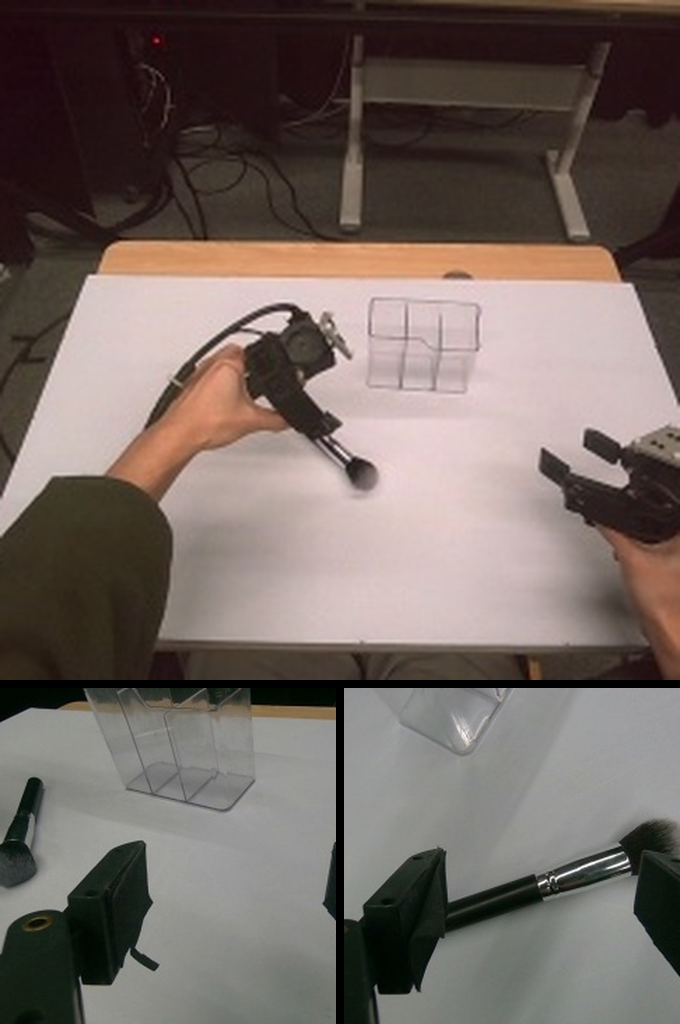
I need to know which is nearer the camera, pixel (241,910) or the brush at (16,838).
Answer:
Pixel (241,910).
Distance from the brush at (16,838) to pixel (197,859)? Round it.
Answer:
15 cm.
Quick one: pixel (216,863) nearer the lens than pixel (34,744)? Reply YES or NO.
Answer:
YES.
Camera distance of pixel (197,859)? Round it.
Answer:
22 cm.
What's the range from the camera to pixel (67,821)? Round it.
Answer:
31 cm.
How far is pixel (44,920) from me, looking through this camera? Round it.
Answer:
8 cm.
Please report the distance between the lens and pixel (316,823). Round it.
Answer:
22 cm.
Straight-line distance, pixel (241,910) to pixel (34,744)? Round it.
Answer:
44 cm.
